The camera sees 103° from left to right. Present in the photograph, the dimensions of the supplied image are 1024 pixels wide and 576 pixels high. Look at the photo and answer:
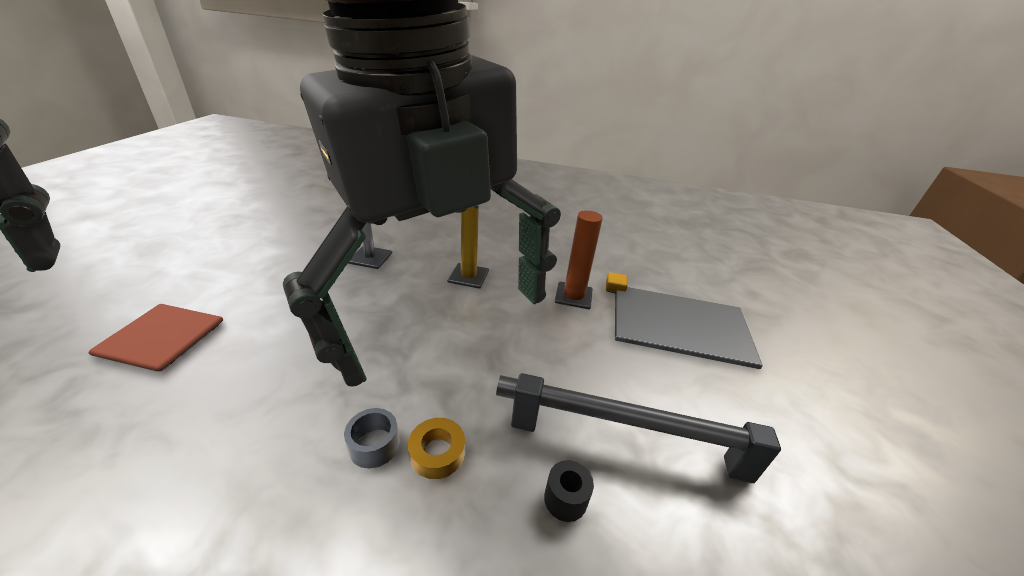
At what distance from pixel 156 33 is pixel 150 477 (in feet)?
11.954

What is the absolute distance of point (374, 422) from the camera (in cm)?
39.3

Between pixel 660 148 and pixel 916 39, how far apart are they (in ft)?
4.446

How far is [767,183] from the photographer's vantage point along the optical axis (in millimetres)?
2758

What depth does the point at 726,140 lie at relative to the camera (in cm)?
266.4

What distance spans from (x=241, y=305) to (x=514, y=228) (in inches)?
17.41

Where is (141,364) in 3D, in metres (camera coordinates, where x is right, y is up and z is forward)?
(-0.392, -0.081, 0.434)

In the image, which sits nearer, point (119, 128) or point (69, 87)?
point (69, 87)

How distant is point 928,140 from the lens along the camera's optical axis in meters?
2.437

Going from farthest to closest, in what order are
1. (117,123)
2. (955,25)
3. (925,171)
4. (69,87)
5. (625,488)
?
(117,123) > (69,87) > (925,171) > (955,25) > (625,488)

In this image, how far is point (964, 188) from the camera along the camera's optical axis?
205.1cm

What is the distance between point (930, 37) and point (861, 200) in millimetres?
918

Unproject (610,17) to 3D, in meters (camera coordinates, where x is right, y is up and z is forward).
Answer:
(0.583, 1.600, 2.426)

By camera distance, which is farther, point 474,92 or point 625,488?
point 625,488

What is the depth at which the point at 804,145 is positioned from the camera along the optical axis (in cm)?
258.7

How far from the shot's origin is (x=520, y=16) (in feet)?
8.263

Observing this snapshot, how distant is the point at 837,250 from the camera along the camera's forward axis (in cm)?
78.6

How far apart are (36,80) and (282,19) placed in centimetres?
159.8

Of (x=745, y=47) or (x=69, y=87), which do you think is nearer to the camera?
(x=745, y=47)

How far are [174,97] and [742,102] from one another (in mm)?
3843

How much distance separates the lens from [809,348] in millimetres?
547

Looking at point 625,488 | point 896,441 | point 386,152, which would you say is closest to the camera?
point 386,152

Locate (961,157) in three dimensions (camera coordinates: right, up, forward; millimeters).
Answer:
(2685, 780, 2450)
